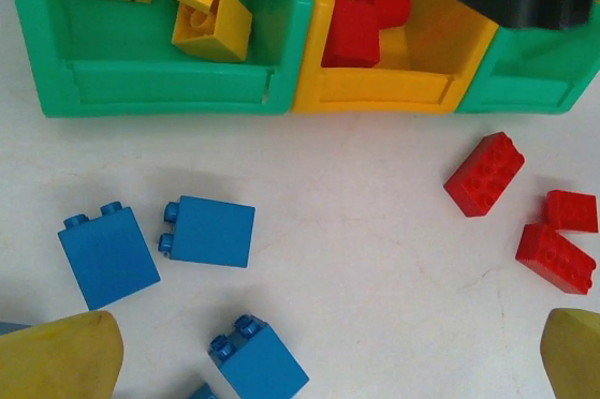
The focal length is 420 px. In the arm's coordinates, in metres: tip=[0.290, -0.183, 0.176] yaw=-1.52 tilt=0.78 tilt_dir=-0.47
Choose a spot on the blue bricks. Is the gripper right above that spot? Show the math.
Blue bricks: pixel (207, 232)
Going straight down, the gripper lands at: (204, 291)
Gap right in the picture ≈ -0.005 m
Gap up in the picture ≈ 0.030 m
Picture right, in the arm's axes = (cos(yaw), sin(yaw)) = (cos(-1.52), sin(-1.52)) = (0.051, -0.999)
Picture up, in the arm's axes = (-sin(yaw), cos(yaw)) = (0.999, 0.051)
Move = gap right · picture right + gap up · picture up = -0.005 · (0.051, -0.999) + 0.030 · (0.999, 0.051) = (0.030, 0.007) m
Goal = tip + move = (0.290, -0.183) + (0.030, 0.007) = (0.320, -0.176) m
Length of the move = √(0.030² + 0.007²) = 0.031 m
Lined up (within 0.02 m)? 0.031 ≥ 0.02, so no
